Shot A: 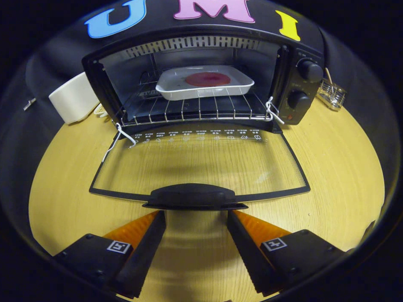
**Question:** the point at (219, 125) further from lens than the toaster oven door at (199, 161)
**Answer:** yes

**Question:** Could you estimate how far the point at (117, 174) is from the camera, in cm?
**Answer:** ~19.4 cm

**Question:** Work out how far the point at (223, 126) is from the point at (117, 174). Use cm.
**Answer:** ~20.3 cm

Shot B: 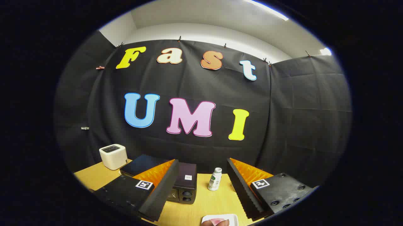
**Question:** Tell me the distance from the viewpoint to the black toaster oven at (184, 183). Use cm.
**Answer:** ~30.8 cm

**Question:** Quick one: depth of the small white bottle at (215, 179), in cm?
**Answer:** ~43.9 cm

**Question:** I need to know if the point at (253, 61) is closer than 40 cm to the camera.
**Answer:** no

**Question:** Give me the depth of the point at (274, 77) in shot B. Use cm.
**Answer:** ~89.7 cm

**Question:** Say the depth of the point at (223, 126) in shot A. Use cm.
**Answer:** ~24.0 cm

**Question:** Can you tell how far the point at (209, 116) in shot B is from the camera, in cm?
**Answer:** ~80.4 cm

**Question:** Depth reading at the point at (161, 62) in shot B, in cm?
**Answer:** ~73.8 cm

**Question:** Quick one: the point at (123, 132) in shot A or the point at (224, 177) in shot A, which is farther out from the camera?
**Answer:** the point at (123, 132) in shot A

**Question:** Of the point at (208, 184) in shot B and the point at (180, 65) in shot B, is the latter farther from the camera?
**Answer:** yes

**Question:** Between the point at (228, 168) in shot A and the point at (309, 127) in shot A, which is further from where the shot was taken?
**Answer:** the point at (309, 127) in shot A

